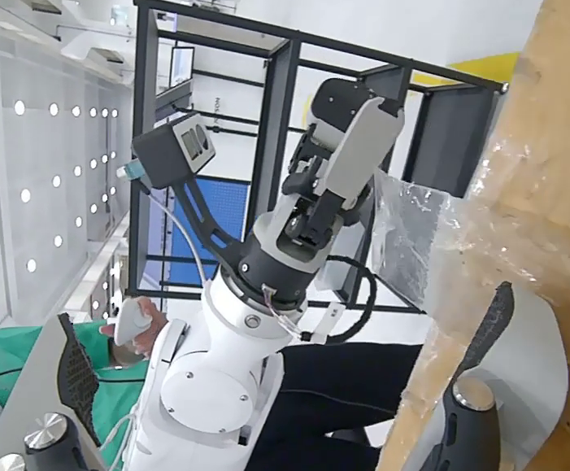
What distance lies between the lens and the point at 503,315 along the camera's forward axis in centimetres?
8.3

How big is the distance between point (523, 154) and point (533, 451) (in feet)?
0.265

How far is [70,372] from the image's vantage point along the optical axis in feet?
0.325

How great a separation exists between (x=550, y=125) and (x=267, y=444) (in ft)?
2.060

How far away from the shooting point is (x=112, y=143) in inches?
238.90

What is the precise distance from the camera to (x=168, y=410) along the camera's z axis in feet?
0.975

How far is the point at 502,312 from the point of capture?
0.085 m

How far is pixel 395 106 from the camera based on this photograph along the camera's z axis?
0.180 m

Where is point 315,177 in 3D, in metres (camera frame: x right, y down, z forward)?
(0.013, -0.030, 0.217)

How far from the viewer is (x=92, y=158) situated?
585.7 centimetres

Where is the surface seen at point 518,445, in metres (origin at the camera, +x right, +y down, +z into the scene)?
(0.047, 0.043, 0.073)

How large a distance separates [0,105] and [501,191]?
229.89 inches

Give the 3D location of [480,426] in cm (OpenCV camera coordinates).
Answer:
(3.6, 3.6, 6.8)

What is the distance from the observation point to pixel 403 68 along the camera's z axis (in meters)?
1.131

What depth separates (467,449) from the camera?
2.54 inches

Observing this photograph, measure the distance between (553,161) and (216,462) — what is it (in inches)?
12.59
